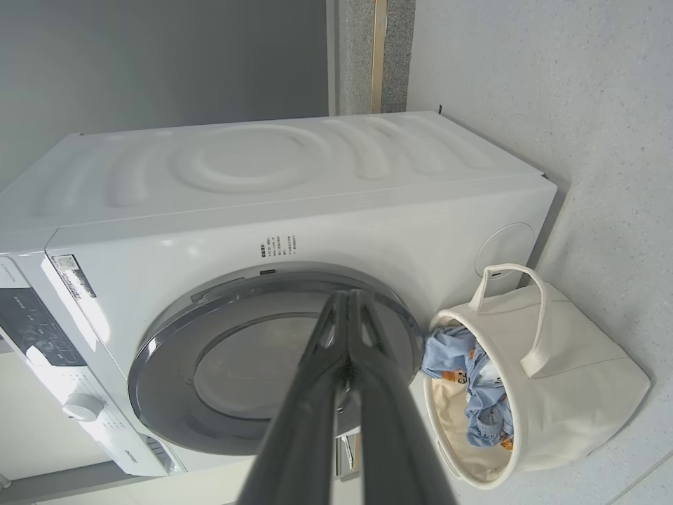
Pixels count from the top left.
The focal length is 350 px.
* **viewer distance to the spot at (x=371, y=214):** 37.9 cm
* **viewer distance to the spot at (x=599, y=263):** 36.1 cm
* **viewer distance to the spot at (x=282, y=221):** 35.7 cm
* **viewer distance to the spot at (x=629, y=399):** 32.1 cm
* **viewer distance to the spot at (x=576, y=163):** 37.2 cm
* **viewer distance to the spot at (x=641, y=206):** 30.9 cm
